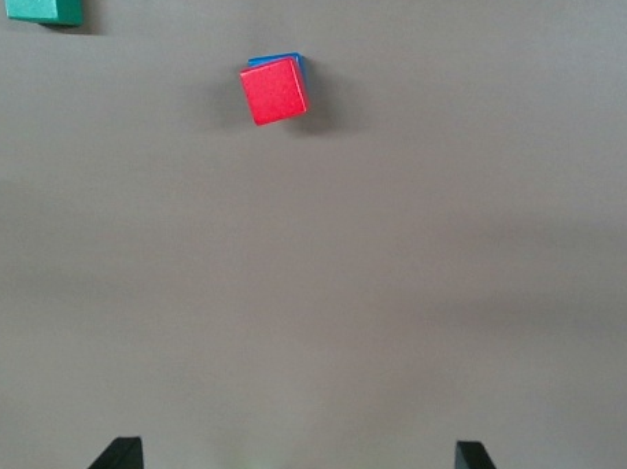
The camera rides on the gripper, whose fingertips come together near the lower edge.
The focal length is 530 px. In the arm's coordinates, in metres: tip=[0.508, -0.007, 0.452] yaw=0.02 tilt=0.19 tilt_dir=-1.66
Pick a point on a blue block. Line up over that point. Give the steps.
Blue block: at (258, 61)
Going straight down, the gripper lands at: (333, 192)
Gap right in the image ≈ -0.067 m
Gap up in the image ≈ 0.137 m
Image right, in the arm's axes = (cos(yaw), sin(yaw)) = (cos(0.02), sin(0.02)) = (1.000, 0.020)
Image up, in the arm's axes = (-sin(yaw), cos(yaw)) = (-0.020, 1.000)
Move = gap right * image right + gap up * image up = -0.067 * (1.000, 0.020) + 0.137 * (-0.020, 1.000) = (-0.070, 0.136) m
New position = tip + move = (0.508, -0.007) + (-0.070, 0.136) = (0.438, 0.129) m
Distance to move = sqrt((-0.070)^2 + 0.136^2) = 0.153 m
Lined up already (within 0.02 m)? 0.153 >= 0.02, so no
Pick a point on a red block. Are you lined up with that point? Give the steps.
Red block: at (273, 87)
Going straight down, the gripper lands at: (333, 192)
Gap right in the image ≈ -0.049 m
Gap up in the image ≈ 0.113 m
Image right, in the arm's axes = (cos(yaw), sin(yaw)) = (cos(0.02), sin(0.02)) = (1.000, 0.020)
Image up, in the arm's axes = (-sin(yaw), cos(yaw)) = (-0.020, 1.000)
Move = gap right * image right + gap up * image up = -0.049 * (1.000, 0.020) + 0.113 * (-0.020, 1.000) = (-0.051, 0.112) m
New position = tip + move = (0.508, -0.007) + (-0.051, 0.112) = (0.457, 0.105) m
Distance to move = sqrt((-0.051)^2 + 0.112^2) = 0.123 m
Lined up (within 0.02 m)? 0.123 >= 0.02, so no
